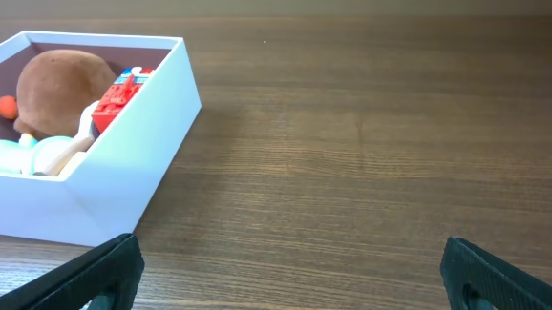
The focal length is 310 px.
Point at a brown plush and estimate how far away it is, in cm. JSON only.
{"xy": [68, 76], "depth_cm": 29.3}
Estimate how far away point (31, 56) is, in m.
0.348
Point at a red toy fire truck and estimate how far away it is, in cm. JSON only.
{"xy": [120, 92], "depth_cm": 29.3}
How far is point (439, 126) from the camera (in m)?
0.352
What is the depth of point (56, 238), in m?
0.249
